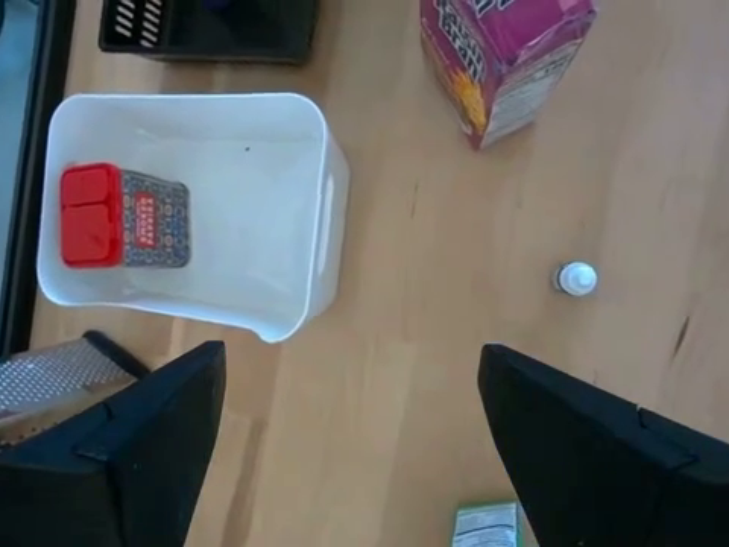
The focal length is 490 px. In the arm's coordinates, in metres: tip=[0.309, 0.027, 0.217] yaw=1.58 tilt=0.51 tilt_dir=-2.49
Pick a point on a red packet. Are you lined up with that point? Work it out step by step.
Red packet: at (123, 216)
Spot straight below the gripper: (432, 324)
Offset right in the image ≈ -0.185 m
Offset up in the image ≈ 0.071 m
Image right, in the arm's axes = (cos(yaw), sin(yaw)) = (cos(1.58), sin(1.58)) = (-0.009, 1.000)
Image up, in the arm's axes = (-sin(yaw), cos(yaw)) = (-1.000, -0.009)
Move = offset right * image right + offset up * image up = -0.185 * (-0.009, 1.000) + 0.071 * (-1.000, -0.009) = (-0.069, -0.186) m
Target = tip + move = (0.309, 0.027) + (-0.069, -0.186) = (0.240, -0.159) m
Length of the move = sqrt((-0.069)^2 + (-0.186)^2) = 0.198 m
Lined up (within 0.02 m)? 0.198 >= 0.02, so no
